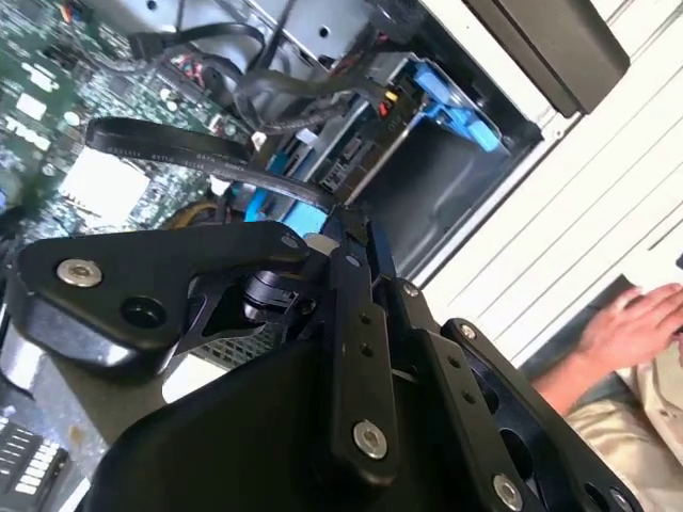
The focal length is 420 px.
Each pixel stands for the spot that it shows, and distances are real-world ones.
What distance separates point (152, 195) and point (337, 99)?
0.175 metres

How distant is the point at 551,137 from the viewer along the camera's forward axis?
0.181 m

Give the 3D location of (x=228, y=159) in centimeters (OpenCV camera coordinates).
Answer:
(-4.0, -3.5, 15.3)

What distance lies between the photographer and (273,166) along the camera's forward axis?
237 millimetres

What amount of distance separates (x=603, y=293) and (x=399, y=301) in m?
0.654

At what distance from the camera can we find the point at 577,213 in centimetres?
40.1

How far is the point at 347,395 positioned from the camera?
0.070 metres

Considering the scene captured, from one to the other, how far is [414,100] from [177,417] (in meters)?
0.163

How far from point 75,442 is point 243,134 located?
10.47 inches

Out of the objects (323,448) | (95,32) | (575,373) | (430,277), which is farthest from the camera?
(575,373)

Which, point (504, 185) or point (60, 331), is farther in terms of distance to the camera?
point (504, 185)

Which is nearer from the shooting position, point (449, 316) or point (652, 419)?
point (449, 316)

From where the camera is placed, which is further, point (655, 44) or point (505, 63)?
point (655, 44)

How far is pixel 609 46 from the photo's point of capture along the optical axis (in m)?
0.168

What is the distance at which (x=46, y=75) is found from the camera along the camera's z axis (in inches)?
10.47

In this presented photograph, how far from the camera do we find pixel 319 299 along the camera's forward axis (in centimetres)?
11.0

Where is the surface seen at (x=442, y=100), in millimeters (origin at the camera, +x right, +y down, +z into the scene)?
(43, -64, 175)

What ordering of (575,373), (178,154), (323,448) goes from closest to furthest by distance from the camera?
(323,448) → (178,154) → (575,373)

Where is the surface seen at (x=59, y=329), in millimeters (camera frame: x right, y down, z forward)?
(-43, 11, 64)

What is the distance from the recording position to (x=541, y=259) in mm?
417

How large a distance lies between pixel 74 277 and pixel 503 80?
6.45 inches

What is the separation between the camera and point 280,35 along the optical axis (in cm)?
21.0

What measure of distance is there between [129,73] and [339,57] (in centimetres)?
14.8
